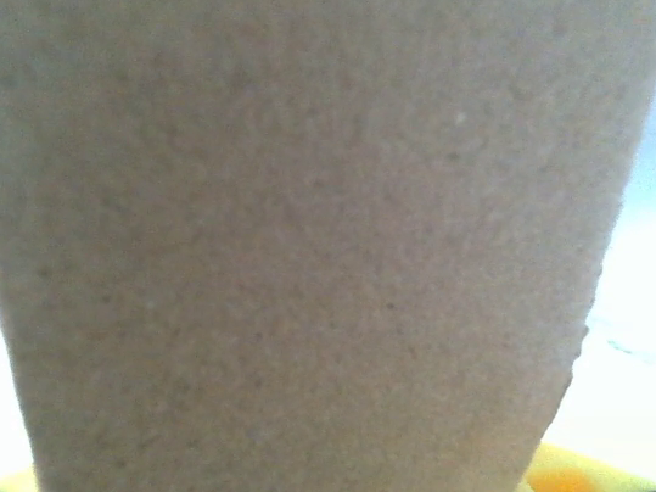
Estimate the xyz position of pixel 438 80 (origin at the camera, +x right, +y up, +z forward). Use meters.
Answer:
(0.011, 0.016, 0.048)

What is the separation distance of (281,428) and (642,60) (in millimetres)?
56

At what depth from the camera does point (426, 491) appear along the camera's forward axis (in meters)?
0.06

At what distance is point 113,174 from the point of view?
4.2 cm

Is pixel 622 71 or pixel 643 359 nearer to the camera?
pixel 622 71

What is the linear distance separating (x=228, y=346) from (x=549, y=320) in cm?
4.0

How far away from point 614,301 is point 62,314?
166mm

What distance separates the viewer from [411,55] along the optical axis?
0.05 m

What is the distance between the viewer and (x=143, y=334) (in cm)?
4.7

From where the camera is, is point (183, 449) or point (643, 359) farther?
point (643, 359)

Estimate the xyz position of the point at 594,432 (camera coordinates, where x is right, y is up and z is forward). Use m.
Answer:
(0.111, -0.078, 0.197)

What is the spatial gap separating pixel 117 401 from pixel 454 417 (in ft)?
0.13

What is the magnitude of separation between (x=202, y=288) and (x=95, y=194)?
0.043 feet

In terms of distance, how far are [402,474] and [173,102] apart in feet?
0.17

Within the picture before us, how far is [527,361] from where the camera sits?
6.1 cm

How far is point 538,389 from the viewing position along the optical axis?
0.206 ft

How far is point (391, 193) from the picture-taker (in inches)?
1.96

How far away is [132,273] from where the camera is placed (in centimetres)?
4.5

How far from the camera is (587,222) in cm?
5.7

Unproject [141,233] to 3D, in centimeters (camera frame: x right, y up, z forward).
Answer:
(-1.7, 0.1, 4.4)

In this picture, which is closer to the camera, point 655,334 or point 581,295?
point 581,295
